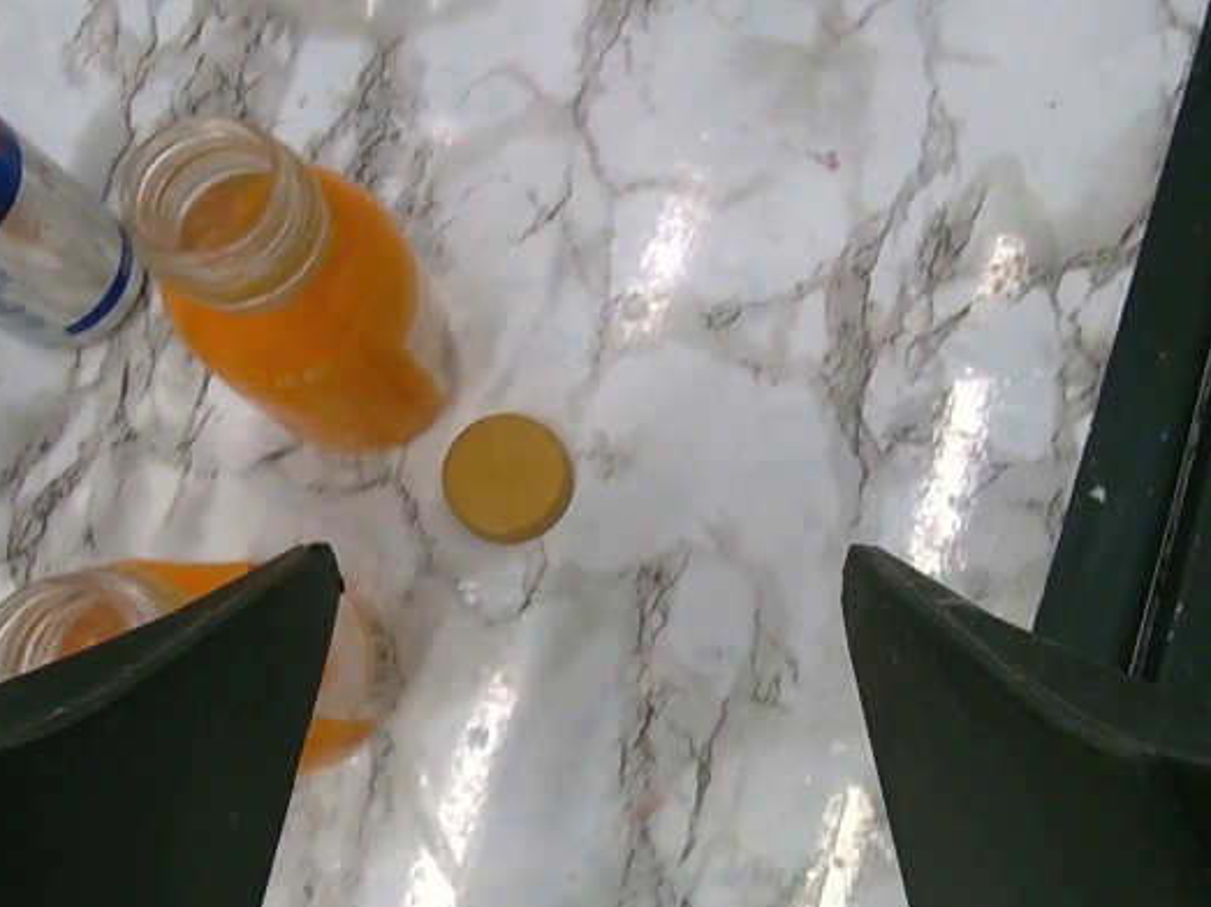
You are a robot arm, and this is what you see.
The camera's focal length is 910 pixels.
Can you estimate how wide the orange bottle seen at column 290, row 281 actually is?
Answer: Somewhere near 5.9 cm.
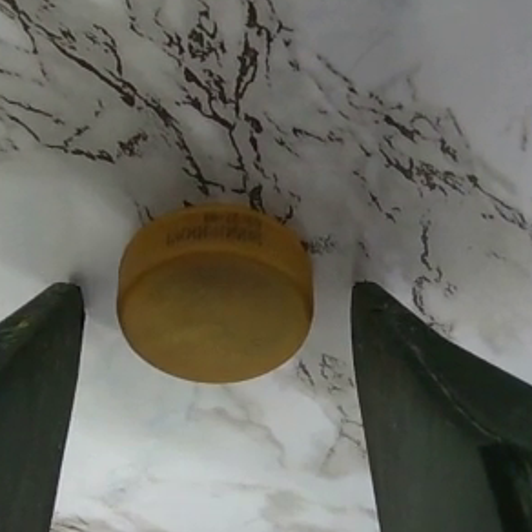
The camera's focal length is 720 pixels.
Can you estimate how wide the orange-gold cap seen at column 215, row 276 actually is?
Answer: Somewhere near 3.7 cm.
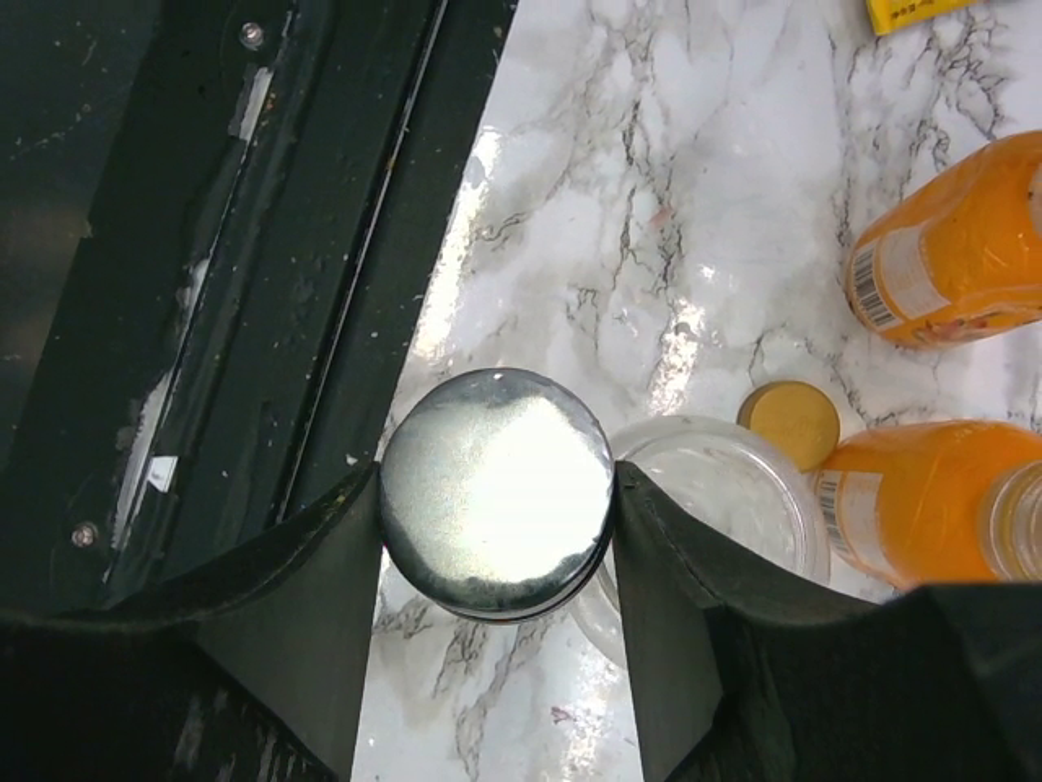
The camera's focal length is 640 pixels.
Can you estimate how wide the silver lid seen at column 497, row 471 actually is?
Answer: Somewhere near 4.7 cm.
